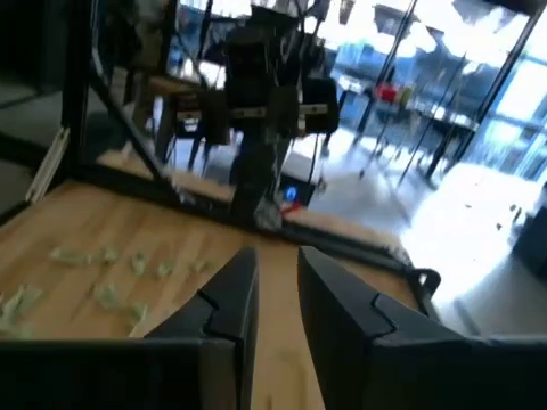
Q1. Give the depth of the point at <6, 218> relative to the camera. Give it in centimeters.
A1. 57 cm

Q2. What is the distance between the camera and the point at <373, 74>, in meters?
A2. 4.32 m

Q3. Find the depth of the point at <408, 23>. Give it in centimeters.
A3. 411 cm

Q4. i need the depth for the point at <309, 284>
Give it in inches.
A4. 4 in

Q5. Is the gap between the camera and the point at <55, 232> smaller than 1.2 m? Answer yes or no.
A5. yes

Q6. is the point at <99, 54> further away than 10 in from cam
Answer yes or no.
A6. yes

